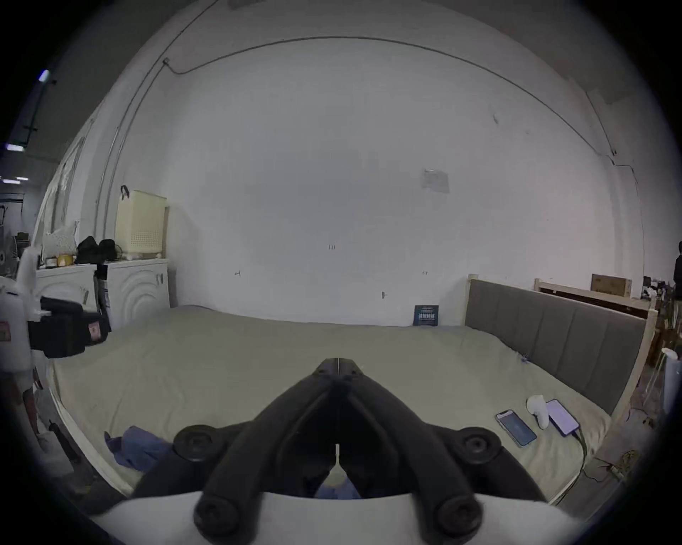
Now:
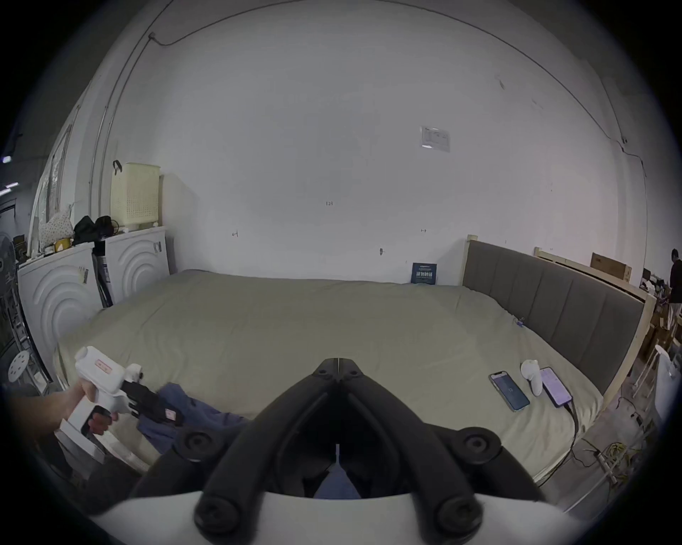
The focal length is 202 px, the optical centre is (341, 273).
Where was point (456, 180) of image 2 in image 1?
[455, 220]
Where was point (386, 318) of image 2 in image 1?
[390, 364]
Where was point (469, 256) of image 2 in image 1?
[470, 295]
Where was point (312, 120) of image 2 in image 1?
[316, 163]
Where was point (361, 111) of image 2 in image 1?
[363, 155]
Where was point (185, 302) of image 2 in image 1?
[186, 339]
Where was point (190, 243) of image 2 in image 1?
[193, 279]
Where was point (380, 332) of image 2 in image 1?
[384, 379]
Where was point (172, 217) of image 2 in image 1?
[175, 250]
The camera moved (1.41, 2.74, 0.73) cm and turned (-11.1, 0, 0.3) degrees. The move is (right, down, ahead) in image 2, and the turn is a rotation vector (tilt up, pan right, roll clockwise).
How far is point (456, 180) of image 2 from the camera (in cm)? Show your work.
Same point in image 1: (455, 220)
Lens distortion: too large to triangulate
Estimated depth: about 111.8 cm
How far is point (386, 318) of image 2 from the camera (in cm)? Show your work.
Same point in image 1: (390, 364)
Lens distortion: too large to triangulate
Estimated depth: about 75.8 cm
